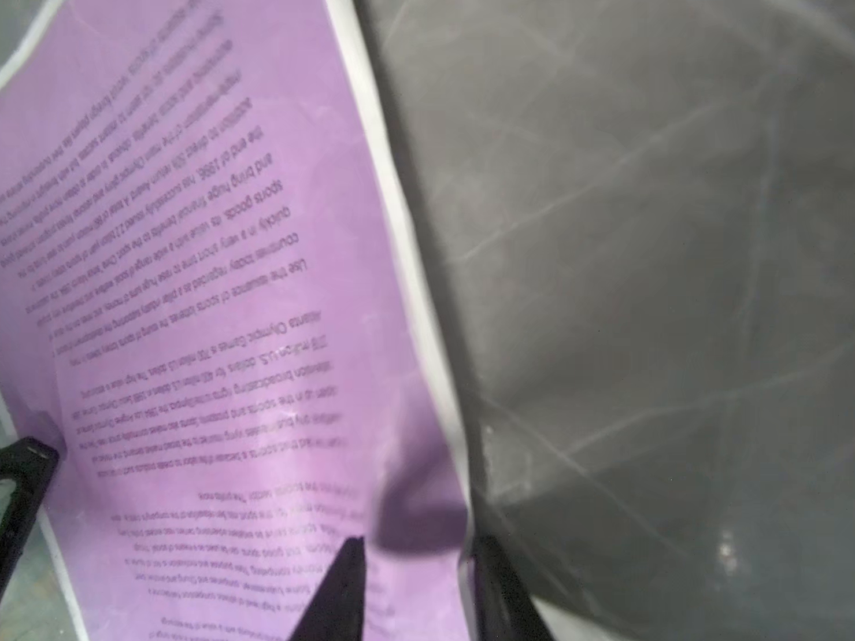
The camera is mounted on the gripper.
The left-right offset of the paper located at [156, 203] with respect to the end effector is 7.5 cm to the left.
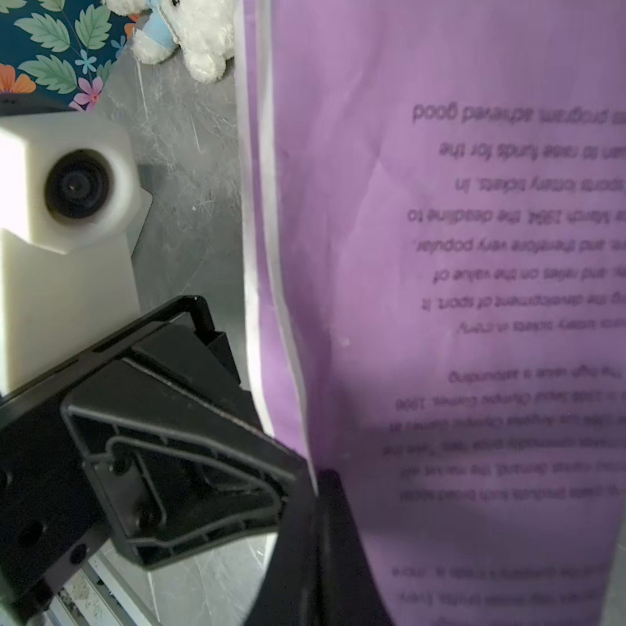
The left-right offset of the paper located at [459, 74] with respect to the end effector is 2.7 cm to the right.
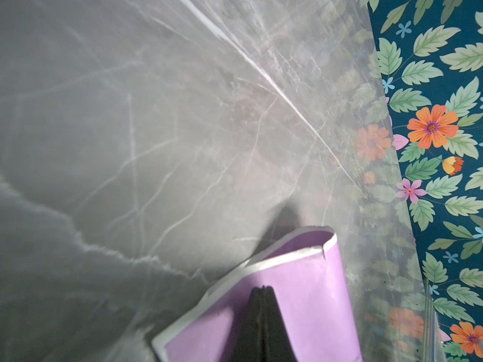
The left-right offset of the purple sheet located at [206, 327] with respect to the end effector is 2.1 cm to the left.
